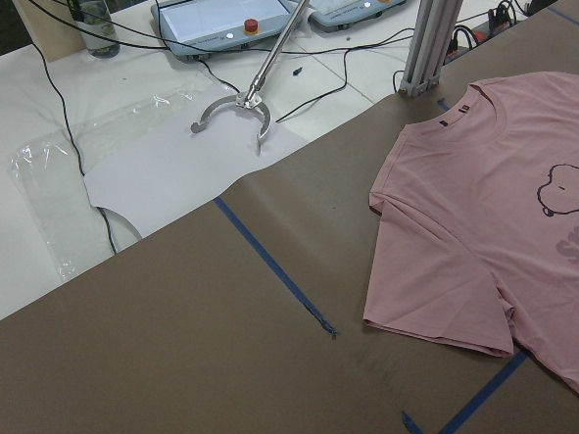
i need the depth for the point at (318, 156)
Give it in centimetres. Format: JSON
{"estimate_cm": 68.3}
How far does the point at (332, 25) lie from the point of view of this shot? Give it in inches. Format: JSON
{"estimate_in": 40.5}
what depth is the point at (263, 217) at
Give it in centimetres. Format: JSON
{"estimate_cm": 61.8}
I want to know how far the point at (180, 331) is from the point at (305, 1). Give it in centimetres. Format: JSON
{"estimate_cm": 78.1}
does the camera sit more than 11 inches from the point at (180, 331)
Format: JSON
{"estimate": true}
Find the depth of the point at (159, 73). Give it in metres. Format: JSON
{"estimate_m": 0.953}
